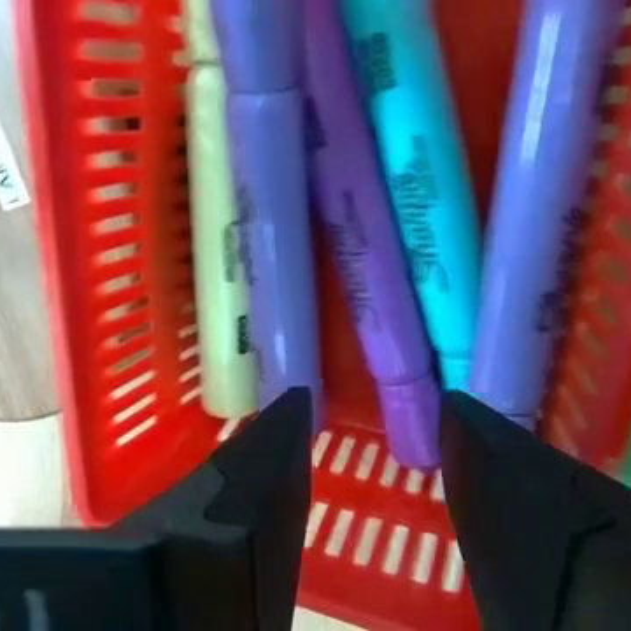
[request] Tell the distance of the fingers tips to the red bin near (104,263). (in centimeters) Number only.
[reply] 7.2
